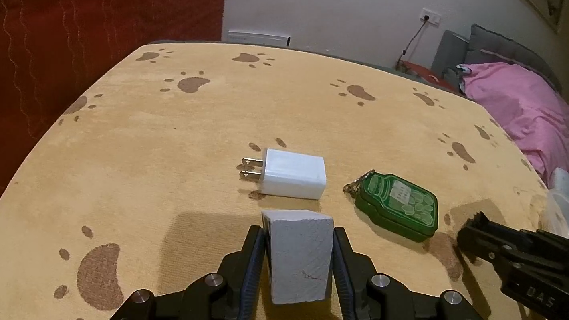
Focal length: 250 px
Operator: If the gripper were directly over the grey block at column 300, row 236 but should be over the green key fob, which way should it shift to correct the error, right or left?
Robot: Right
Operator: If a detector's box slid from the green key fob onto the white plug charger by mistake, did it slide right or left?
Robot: Left
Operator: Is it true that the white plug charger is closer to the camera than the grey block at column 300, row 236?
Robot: No
